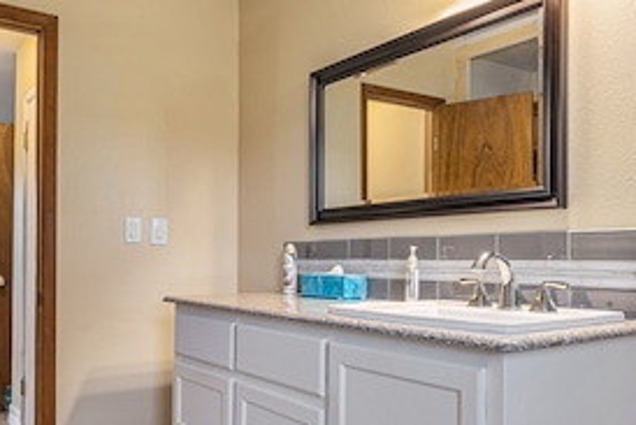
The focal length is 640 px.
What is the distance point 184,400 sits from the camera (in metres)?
2.22

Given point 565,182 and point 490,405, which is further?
point 565,182

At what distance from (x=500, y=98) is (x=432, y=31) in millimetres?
352

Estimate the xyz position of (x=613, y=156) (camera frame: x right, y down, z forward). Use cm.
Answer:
(72, -14, 155)

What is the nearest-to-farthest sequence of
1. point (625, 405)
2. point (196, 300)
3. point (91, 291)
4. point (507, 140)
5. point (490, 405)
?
point (490, 405) → point (625, 405) → point (507, 140) → point (196, 300) → point (91, 291)

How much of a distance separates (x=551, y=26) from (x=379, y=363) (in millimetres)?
977

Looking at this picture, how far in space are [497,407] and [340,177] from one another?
1373mm

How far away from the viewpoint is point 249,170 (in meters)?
3.02

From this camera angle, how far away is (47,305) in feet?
8.54

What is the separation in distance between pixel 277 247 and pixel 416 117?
97cm

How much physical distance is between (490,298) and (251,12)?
1.88 m

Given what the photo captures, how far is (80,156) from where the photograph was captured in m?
2.68

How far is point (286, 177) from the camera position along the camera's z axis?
9.05ft

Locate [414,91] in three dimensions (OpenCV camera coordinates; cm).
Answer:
(32, -40, 212)

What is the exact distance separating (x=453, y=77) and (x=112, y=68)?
1.55 metres

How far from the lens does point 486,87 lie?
1.87 m

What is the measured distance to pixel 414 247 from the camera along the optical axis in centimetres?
208

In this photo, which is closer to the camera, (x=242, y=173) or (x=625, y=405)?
(x=625, y=405)

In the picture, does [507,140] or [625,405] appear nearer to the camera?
[625,405]

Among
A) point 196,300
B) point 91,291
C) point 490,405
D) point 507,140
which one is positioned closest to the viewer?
point 490,405

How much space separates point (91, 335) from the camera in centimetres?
269

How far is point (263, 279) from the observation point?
2.88 meters

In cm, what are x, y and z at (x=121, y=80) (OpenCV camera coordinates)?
(-85, -58, 279)
